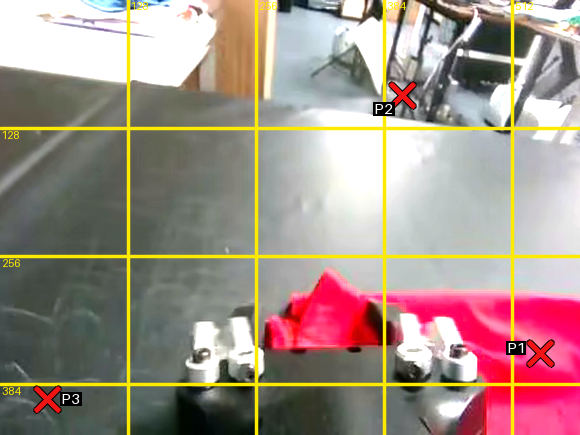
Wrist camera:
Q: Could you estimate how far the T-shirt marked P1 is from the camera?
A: That's 21.7 cm.
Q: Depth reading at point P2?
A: Roughly 304.4 cm from the viewpoint.
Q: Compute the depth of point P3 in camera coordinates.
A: Its depth is about 18.6 cm.
